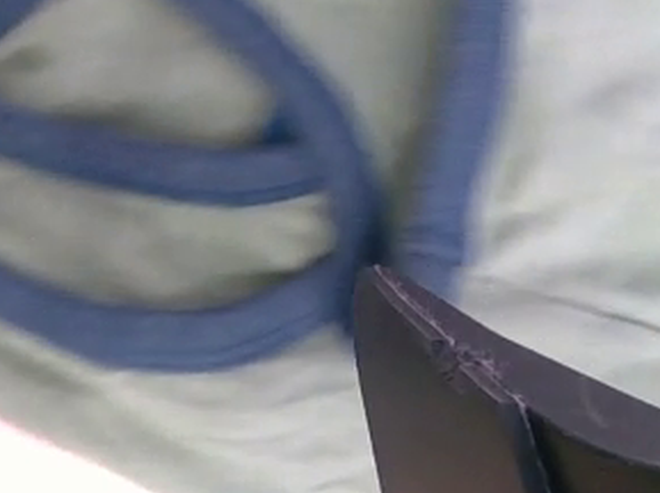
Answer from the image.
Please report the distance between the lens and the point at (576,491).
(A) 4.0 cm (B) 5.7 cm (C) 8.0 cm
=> C
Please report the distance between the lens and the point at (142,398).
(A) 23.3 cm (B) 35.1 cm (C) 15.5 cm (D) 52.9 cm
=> A
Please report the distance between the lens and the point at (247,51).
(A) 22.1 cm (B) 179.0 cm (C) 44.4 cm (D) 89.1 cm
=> A
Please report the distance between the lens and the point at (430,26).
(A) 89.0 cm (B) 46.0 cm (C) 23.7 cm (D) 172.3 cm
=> C
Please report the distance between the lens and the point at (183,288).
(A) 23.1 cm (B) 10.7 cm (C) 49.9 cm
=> A
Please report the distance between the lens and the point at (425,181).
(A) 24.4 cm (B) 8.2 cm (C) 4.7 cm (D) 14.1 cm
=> A
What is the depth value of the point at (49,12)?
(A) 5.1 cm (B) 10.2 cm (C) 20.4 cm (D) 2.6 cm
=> C
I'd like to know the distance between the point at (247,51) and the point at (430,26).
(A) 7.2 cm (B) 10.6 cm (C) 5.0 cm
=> C
